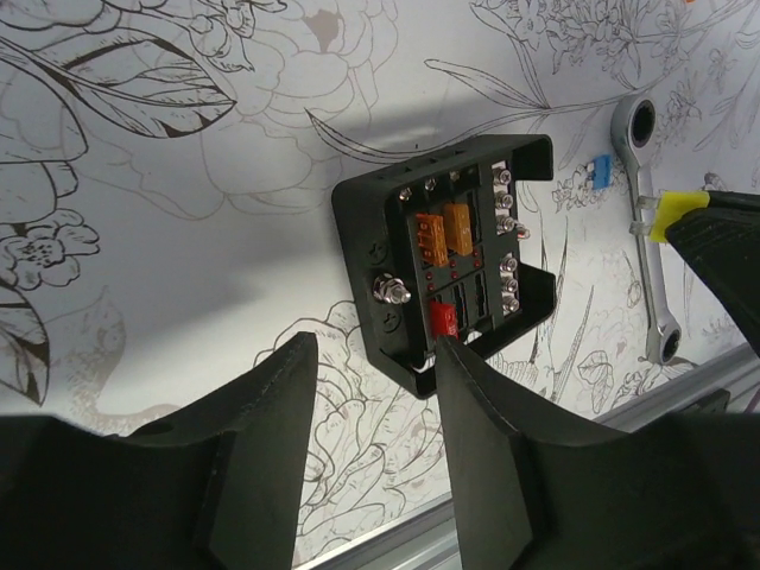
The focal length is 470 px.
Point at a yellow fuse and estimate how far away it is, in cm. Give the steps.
Position in the image: (455, 213)
Opposite edges: (455, 204), (460, 254)
Span in the image = √((460 − 455)² + (254 − 204)²) = 50 px
Real span ≈ 1.9 cm
Distance from the camera = focal length × real span / span in the image = 470 × 1.9 / 50 = 17.9 cm
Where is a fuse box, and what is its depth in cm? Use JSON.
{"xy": [431, 230], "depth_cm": 16.4}
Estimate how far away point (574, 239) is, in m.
0.27
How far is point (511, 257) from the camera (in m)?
0.20
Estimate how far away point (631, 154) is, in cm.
27.1
